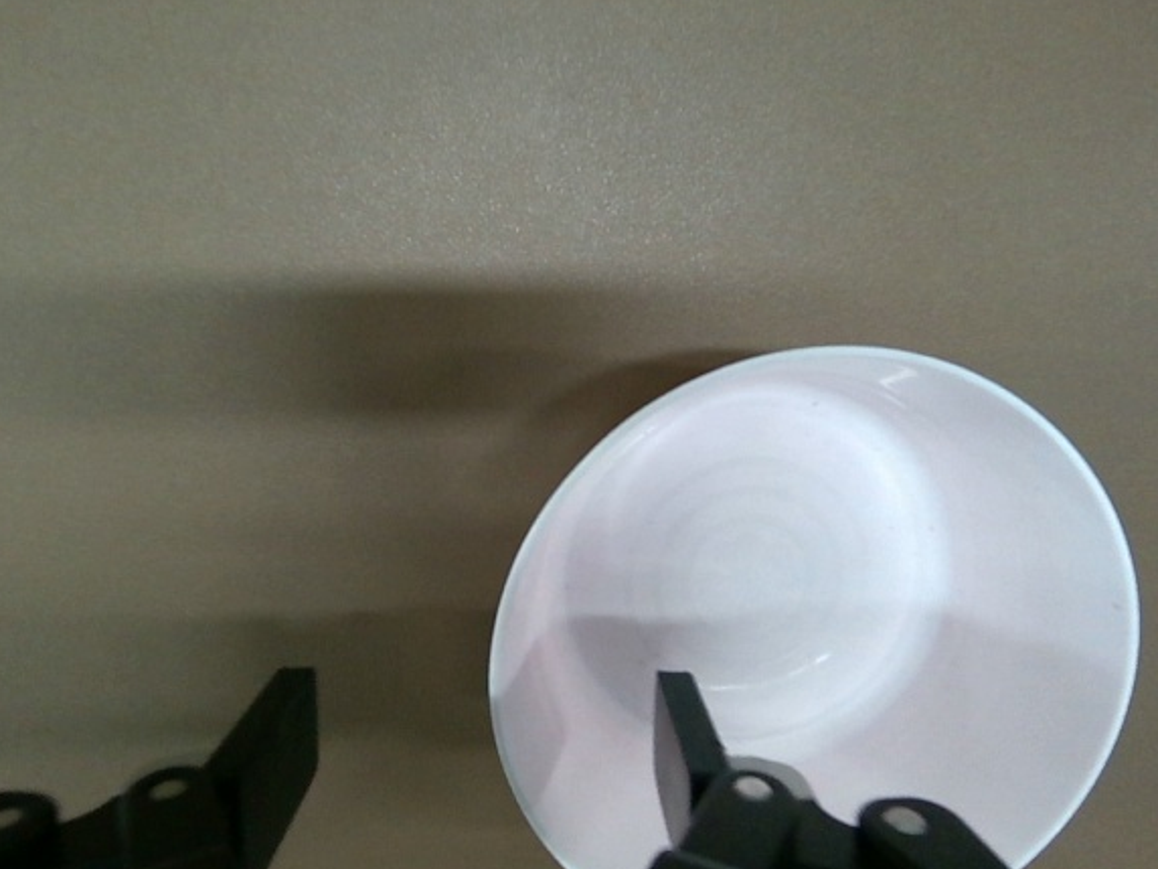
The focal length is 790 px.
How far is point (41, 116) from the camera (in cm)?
15.8
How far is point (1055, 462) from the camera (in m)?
0.146
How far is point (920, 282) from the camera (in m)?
0.173
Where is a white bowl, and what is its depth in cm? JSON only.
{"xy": [849, 533], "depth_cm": 18.1}
